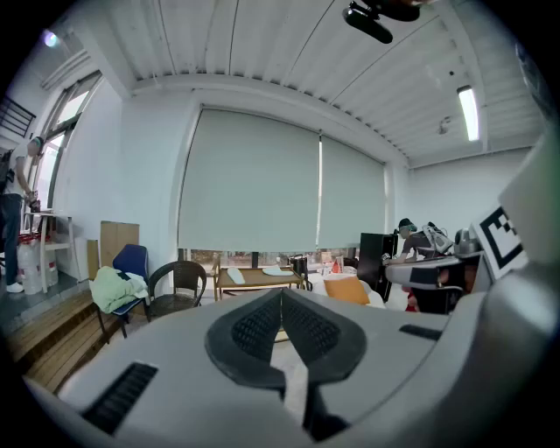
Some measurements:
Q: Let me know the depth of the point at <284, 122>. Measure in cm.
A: 164
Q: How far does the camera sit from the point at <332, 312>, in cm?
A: 7
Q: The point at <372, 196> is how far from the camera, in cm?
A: 227
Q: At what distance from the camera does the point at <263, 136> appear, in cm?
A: 155
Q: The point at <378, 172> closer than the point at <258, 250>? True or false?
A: False.
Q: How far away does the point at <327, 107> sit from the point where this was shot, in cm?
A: 155
